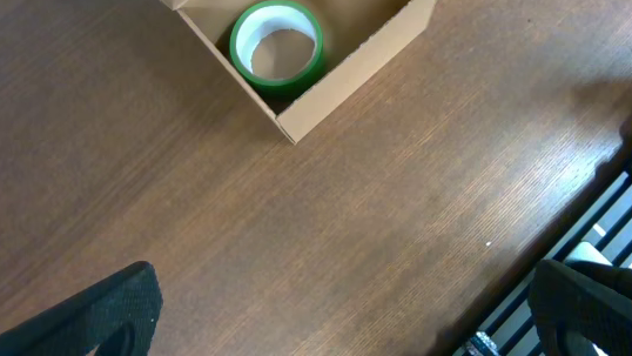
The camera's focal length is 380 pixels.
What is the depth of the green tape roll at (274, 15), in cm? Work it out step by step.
Actual size ~ 9.5 cm
Edge pixels: (277, 0), (277, 98)
Size in the image = 98 - 0 = 98 px
Distance from the camera = focal length * actual size / size in the image = 380 * 9.5 / 98 = 36.8 cm
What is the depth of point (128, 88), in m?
0.414
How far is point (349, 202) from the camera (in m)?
0.385
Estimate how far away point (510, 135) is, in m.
0.393
